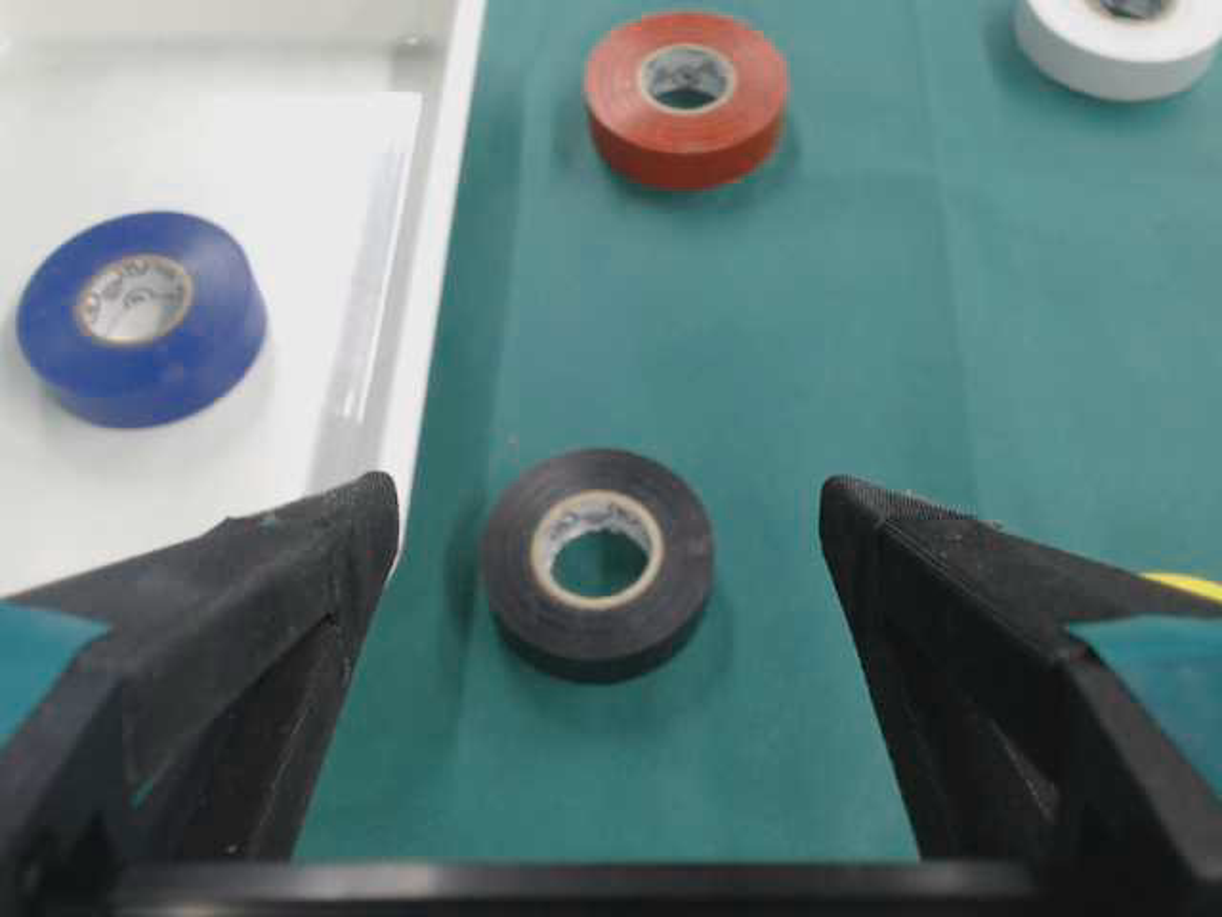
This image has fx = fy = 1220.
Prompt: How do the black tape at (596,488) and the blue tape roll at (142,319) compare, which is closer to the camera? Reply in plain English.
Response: The black tape at (596,488) and the blue tape roll at (142,319) differ in depth, and the closer of them is the black tape.

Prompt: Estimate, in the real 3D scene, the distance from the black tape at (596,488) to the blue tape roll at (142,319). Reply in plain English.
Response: The real-world distance between the black tape at (596,488) and the blue tape roll at (142,319) is approximately 17.0 centimeters.

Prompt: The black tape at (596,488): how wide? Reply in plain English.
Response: To grasp the black tape at (596,488), the gripper must open about 6.4 centimeters.

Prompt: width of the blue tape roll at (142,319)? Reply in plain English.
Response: The blue tape roll at (142,319) is approximately 7.3 centimeters in width.

